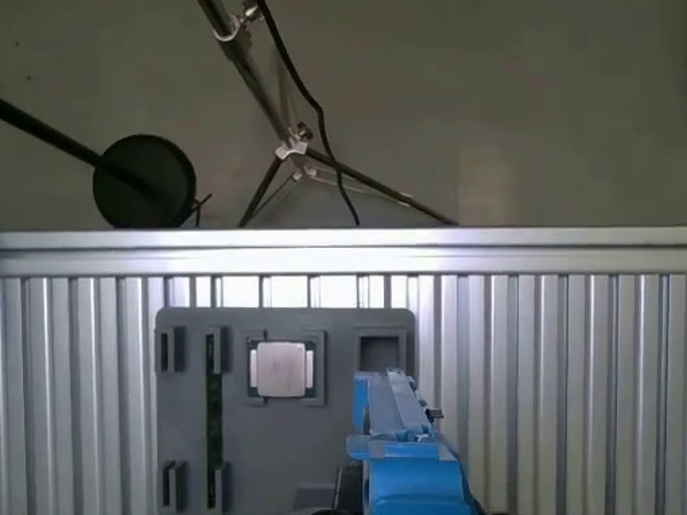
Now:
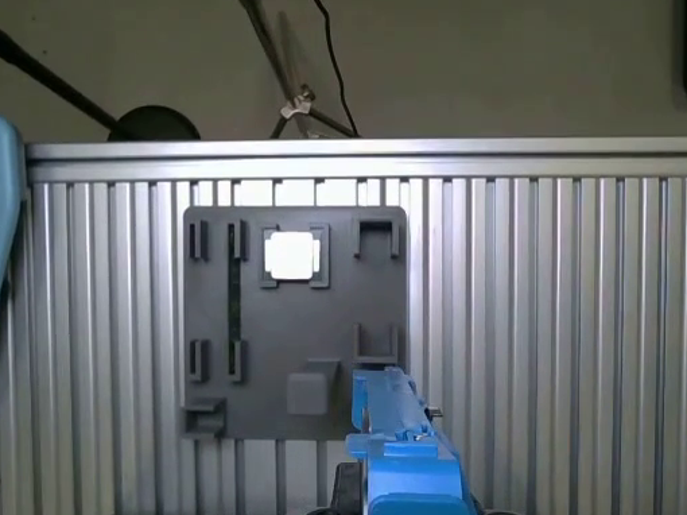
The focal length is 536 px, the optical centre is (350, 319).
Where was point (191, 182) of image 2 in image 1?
[165, 278]
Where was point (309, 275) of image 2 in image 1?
[301, 392]
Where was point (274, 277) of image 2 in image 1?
[260, 393]
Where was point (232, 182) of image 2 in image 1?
[212, 278]
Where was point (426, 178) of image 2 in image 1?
[438, 275]
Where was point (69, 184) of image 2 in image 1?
[24, 278]
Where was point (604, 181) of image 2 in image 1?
[645, 278]
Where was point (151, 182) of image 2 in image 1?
[119, 277]
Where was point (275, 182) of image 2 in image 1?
[262, 278]
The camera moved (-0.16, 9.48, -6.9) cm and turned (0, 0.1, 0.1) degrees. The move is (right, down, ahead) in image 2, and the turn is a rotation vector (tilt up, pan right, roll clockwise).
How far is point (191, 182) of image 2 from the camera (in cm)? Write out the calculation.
Same point in image 1: (165, 278)
Lens distortion: small
Without the rotation = (165, 278) rotated by (0, -0.1, -0.1) degrees = (164, 278)
Disparity in y = 278 - 182 = 96 px
Pixels from centre = 278 - 319 = -41 px
Depth = (focal length * move down - pixels from centre * move ahead) / disparity = (536 * 9.48 - (-41) * (-6.9)) / 96 = (5081.28 - 282.9) / 96 = 4798.38 / 96 = 50.0 cm
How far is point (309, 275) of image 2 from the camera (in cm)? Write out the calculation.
Same point in image 1: (301, 392)
Lens distortion: small
Without the rotation = (301, 392) rotated by (0, -0.1, -0.1) degrees = (300, 392)
Disparity in y = 392 - 275 = 117 px
Pixels from centre = 392 - 319 = 73 px
Depth = (focal length * move down - pixels from centre * move ahead) / disparity = (536 * 9.48 - 73 * (-6.9)) / 117 = (5081.28 - (-503.7)) / 117 = 5584.98 / 117 = 47.7 cm
